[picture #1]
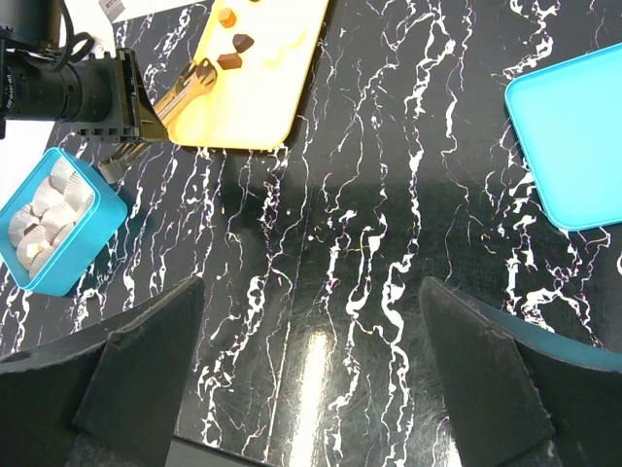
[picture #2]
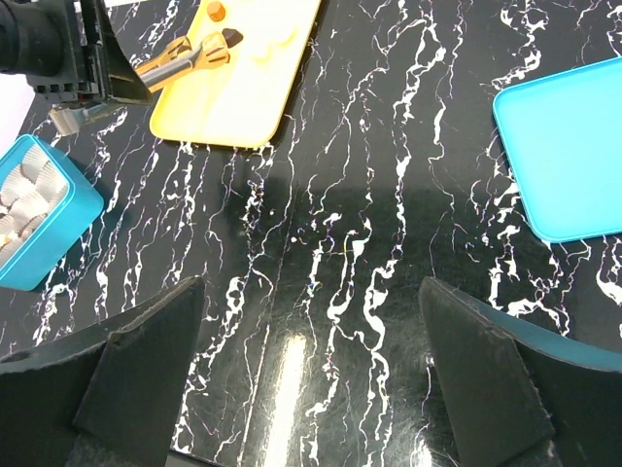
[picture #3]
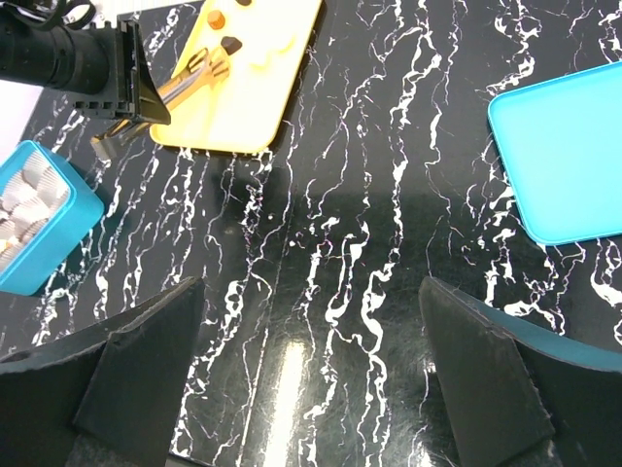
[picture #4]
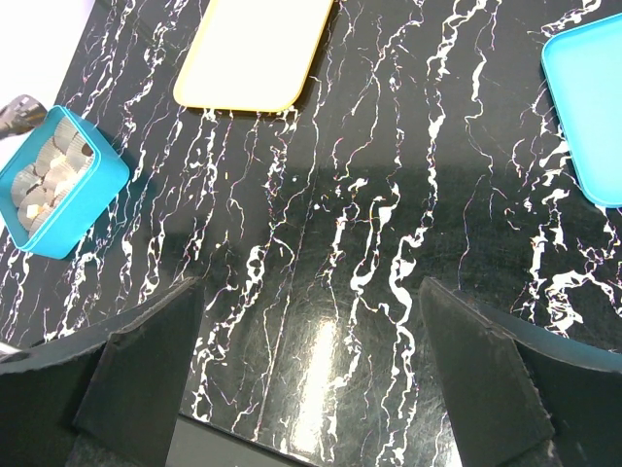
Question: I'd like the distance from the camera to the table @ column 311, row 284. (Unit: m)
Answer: about 0.411 m

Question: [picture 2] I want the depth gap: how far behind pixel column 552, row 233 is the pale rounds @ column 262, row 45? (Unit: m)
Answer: about 0.202 m

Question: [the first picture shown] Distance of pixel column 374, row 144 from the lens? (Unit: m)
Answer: about 0.476 m

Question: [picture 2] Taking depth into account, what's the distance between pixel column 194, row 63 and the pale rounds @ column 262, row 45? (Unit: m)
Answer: about 0.131 m

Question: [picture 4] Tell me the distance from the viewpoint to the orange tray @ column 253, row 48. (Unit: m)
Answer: about 0.545 m

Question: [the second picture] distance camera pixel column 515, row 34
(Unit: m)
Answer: about 0.457 m

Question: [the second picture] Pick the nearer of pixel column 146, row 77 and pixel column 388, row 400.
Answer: pixel column 388, row 400

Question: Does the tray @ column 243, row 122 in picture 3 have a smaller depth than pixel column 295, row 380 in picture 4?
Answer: no

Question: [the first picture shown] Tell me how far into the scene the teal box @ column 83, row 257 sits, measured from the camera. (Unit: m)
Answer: about 0.583 m

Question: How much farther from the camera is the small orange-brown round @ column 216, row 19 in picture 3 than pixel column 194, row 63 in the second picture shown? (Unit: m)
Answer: 0.132 m

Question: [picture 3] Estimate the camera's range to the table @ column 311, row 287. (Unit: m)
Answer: about 0.439 m

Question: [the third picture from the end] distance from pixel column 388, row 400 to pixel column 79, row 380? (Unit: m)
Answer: about 0.351 m

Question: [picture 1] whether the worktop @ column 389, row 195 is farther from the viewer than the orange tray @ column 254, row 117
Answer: no

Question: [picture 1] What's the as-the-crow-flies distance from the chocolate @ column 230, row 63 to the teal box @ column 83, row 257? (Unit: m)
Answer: about 0.380 m

